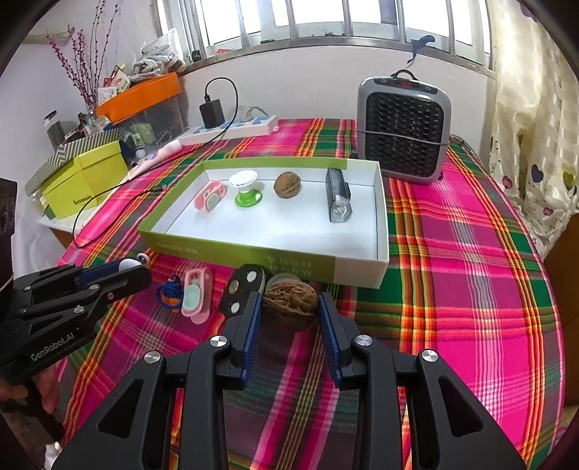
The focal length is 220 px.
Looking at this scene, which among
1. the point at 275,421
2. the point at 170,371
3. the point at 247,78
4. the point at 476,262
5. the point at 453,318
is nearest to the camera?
the point at 170,371

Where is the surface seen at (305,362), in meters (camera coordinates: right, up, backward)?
(0.012, -0.081, -0.134)

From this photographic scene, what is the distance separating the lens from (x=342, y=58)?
0.399 meters

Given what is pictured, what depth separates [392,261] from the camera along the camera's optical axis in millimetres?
178

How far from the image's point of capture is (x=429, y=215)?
210 millimetres

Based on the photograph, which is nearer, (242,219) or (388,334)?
(388,334)

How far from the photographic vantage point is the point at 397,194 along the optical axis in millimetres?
241

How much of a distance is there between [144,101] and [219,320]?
589 millimetres

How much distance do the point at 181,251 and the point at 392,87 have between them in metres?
0.284

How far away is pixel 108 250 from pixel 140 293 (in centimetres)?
13.1

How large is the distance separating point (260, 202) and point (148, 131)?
496mm

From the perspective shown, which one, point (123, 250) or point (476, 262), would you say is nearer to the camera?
point (476, 262)

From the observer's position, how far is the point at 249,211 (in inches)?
9.82

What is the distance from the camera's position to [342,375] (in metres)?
0.065

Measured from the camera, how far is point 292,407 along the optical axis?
0.113 meters

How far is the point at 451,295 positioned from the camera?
14.5 cm

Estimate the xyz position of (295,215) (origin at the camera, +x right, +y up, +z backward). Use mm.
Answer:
(8, 28, -234)

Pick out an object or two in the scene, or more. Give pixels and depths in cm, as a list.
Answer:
- shallow green box (253, 250): 16.4 cm
- counter (452, 275): 15.7 cm
- pink clip (195, 298): 15.4 cm
- grey heater (403, 130): 20.7 cm
- white power strip (231, 130): 43.4 cm
